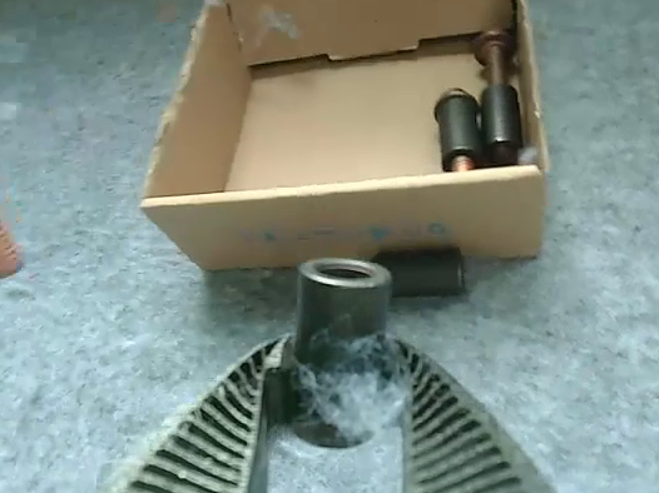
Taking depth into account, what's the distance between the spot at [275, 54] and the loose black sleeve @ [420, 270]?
about 0.166m
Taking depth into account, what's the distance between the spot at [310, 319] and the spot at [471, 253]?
about 0.132m
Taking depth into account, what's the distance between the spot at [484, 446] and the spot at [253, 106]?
about 0.259m
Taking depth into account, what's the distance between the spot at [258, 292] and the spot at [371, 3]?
about 0.157m
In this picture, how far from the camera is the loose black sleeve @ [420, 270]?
about 0.214m
